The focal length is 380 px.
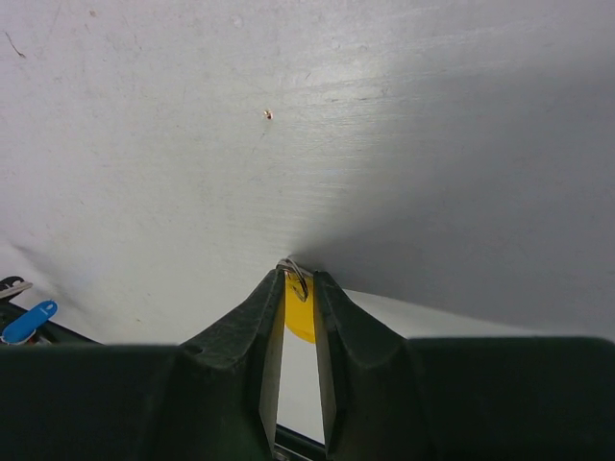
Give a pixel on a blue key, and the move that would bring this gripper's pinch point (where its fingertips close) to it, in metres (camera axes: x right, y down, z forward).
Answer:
(29,320), offset (-0.285, 0.076, 0.241)

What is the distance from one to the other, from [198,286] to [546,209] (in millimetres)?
176

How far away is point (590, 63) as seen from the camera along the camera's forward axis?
0.227ft

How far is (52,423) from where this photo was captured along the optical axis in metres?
0.029

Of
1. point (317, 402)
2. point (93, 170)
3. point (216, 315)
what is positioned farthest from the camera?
point (317, 402)

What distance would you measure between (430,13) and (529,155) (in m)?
0.038

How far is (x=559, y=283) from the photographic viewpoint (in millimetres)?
104

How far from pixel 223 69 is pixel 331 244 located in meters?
0.068

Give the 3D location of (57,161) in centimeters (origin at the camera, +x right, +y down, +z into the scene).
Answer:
(-12.8, -3.5, 19.3)

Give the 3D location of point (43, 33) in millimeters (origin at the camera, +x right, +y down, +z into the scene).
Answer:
(-93, -70, 133)

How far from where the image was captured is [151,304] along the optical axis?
276 millimetres

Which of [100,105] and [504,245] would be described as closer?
[504,245]

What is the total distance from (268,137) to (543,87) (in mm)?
73

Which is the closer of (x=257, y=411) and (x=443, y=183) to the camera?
(x=257, y=411)

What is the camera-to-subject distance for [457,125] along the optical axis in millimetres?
88

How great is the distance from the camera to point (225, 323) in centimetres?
9.0

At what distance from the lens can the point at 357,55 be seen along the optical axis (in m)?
0.088

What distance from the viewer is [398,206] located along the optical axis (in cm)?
11.2
